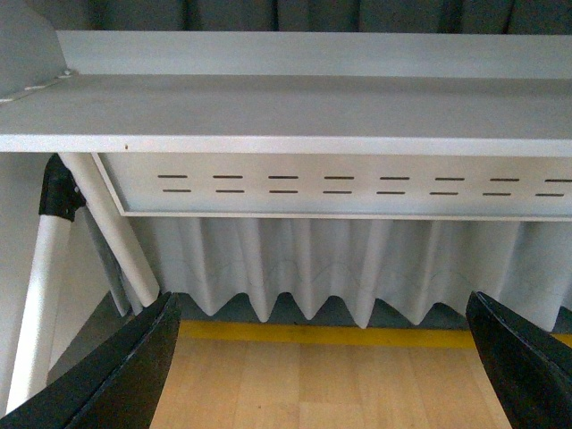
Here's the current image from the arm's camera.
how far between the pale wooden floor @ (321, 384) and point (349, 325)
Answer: 17.4 centimetres
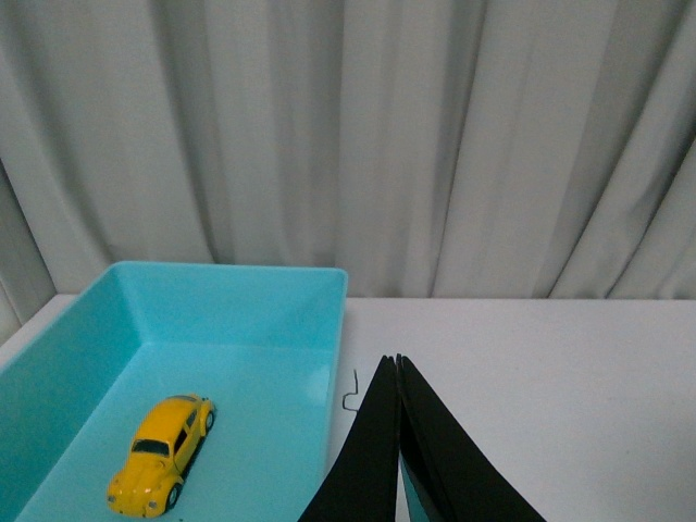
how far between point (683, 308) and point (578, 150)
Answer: 28.7 centimetres
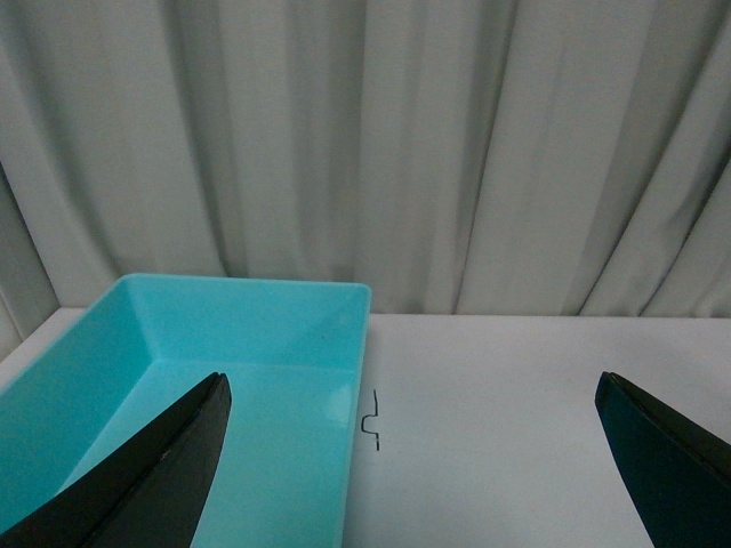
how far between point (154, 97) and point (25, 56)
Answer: 11.7 centimetres
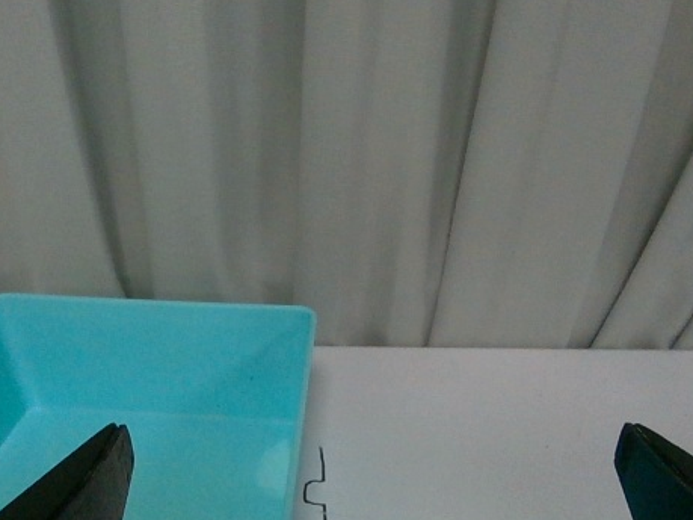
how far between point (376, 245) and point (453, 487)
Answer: 20.4 centimetres
